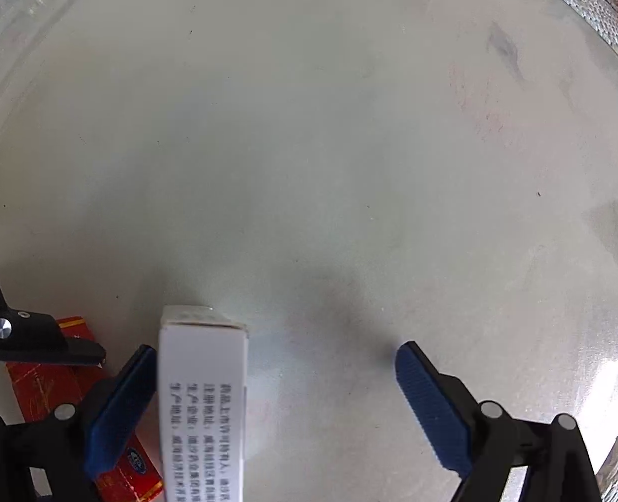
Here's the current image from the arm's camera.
Estimate, in the real 3D scene, the distance from point (430, 197) to the white box seen at (202, 444).
Answer:
~12.7 centimeters
Quick sanity check: point (430, 197) more than 20 centimeters out from the camera?
Answer:
no
distance from camera to the white box seen at (202, 444)?
Answer:
~7.3 centimeters
closer to camera: point (382, 115) or point (96, 361)?
Answer:
point (96, 361)
Judging from the image, how far is point (210, 125) from point (382, 115)?
Answer:
~8.0 centimeters
camera distance: point (330, 432) less than point (462, 75)?
Answer:
yes
